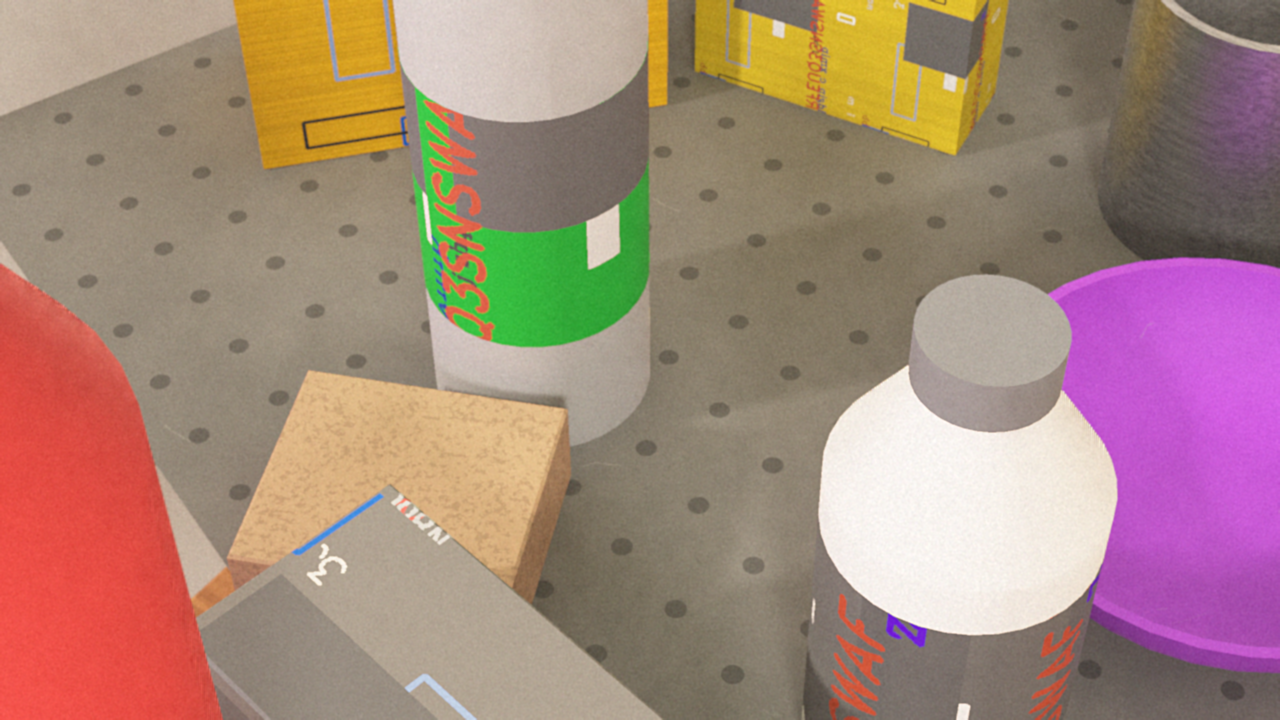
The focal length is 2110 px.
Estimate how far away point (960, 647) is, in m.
0.429
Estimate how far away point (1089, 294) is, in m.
0.566
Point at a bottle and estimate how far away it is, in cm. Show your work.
Pixel: (960, 522)
Opposite edges: (821, 490), (1113, 515)
Size in pixels = √((1113 - 821)² + (515 - 490)²) = 293 px
Physical size ≈ 5.9 cm
Distance = focal length × physical size / size in pixels = 2110 × 5.9 / 293 = 42.5 cm
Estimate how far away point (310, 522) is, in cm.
51.9
